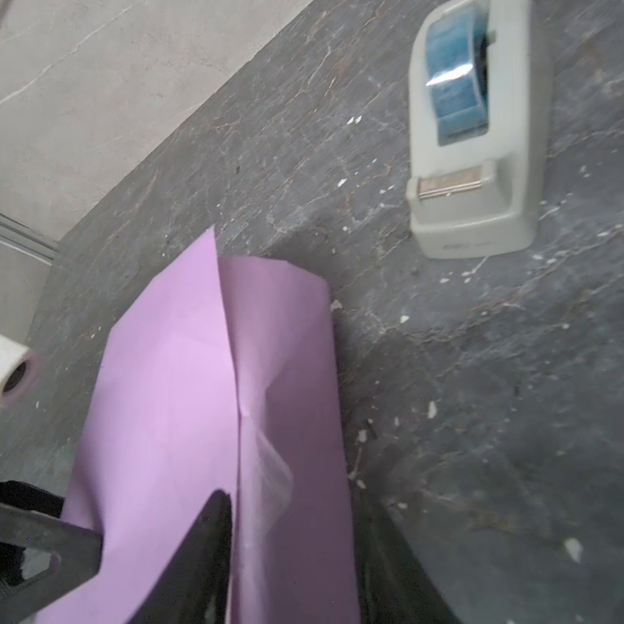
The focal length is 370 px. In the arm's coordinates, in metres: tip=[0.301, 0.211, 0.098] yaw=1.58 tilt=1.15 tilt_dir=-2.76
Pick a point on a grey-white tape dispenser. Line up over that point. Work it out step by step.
Grey-white tape dispenser: at (477, 122)
Spot straight below the gripper: (421, 515)
Error right in the picture ≈ 0.069 m
Error up in the picture ≈ 0.142 m
Picture right, in the arm's axes = (cos(yaw), sin(yaw)) = (cos(1.58), sin(1.58)) = (-0.009, 1.000)
Picture up, in the arm's axes = (-sin(yaw), cos(yaw)) = (-1.000, -0.009)
Move = error right × picture right + error up × picture up = 0.069 × (-0.009, 1.000) + 0.142 × (-1.000, -0.009) = (-0.143, 0.068) m
New position = tip + move = (0.301, 0.211) + (-0.143, 0.068) = (0.158, 0.279) m
Distance to move = √((-0.143)² + 0.068²) = 0.158 m
Lined up before the move (within 0.02 m)? 0.158 ≥ 0.02, so no
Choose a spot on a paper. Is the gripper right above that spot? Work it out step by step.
Paper: at (177, 393)
Spot straight below the gripper: (421, 515)
Error right in the picture ≈ -0.065 m
Error up in the picture ≈ 0.043 m
Picture right, in the arm's axes = (cos(yaw), sin(yaw)) = (cos(1.58), sin(1.58)) = (-0.009, 1.000)
Picture up, in the arm's axes = (-sin(yaw), cos(yaw)) = (-1.000, -0.009)
Move = error right × picture right + error up × picture up = -0.065 × (-0.009, 1.000) + 0.043 × (-1.000, -0.009) = (-0.042, -0.065) m
New position = tip + move = (0.301, 0.211) + (-0.042, -0.065) = (0.259, 0.146) m
Distance to move = √((-0.042)² + (-0.065)²) = 0.077 m
Lined up (within 0.02 m)? 0.077 ≥ 0.02, so no
